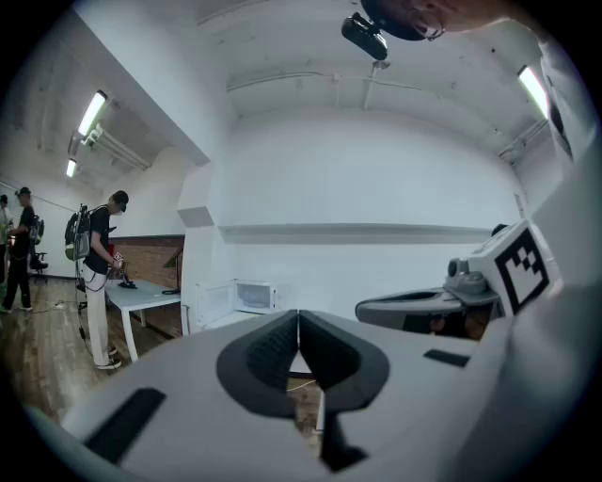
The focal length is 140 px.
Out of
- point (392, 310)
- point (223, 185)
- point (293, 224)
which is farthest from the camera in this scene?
point (223, 185)

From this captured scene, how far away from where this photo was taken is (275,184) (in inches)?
49.79

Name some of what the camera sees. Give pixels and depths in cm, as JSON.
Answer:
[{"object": "microwave", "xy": [254, 296], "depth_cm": 110.3}]

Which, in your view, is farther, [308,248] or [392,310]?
[308,248]

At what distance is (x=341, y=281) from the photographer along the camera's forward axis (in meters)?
1.215

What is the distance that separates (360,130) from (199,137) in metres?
1.671

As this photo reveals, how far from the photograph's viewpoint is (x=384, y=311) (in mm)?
109

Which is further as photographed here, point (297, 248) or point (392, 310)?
point (297, 248)

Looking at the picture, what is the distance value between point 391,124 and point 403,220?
4.141 ft

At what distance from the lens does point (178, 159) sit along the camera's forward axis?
1633 millimetres

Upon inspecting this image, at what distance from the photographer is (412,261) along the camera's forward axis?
116.9cm

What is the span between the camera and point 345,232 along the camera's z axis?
128.8cm

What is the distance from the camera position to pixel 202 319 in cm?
65.0

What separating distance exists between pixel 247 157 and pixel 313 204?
0.932 m

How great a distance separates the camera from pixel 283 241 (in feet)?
4.386

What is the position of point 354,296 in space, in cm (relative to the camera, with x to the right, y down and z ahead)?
(48.1, 49.6, 117.8)

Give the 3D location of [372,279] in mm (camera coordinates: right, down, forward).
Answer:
(651, 350, 1187)

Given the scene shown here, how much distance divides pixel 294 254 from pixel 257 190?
70.5 cm
